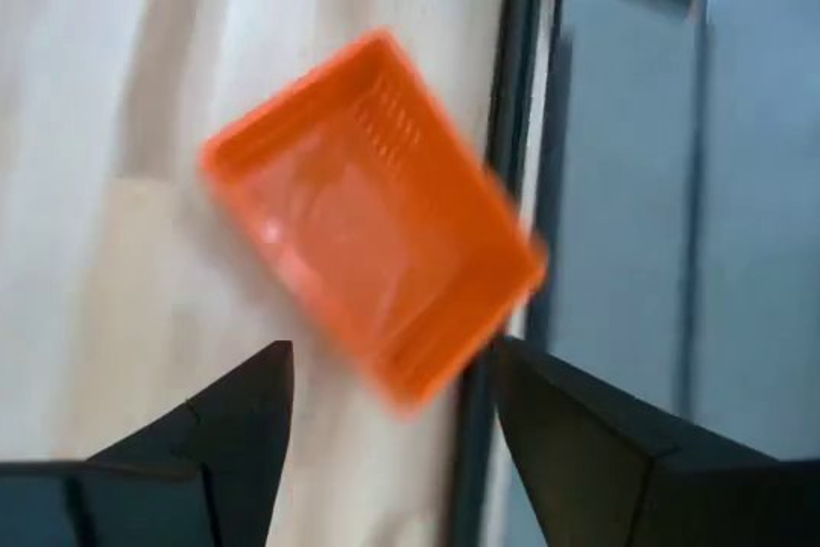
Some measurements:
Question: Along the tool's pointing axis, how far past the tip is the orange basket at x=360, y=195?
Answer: About 218 mm

